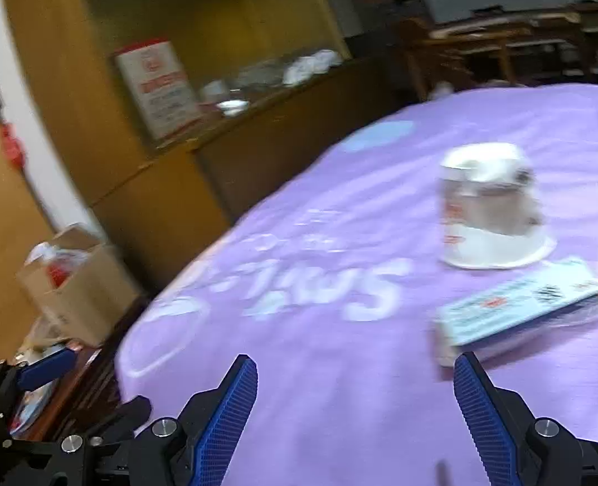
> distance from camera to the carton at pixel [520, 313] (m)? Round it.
0.16 meters
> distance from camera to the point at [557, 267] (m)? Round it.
0.17 meters
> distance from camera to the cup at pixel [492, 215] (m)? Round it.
0.21 meters
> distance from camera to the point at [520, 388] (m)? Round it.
0.14 meters
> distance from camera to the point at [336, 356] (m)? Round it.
0.23 meters
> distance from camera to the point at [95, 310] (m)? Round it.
0.71 meters
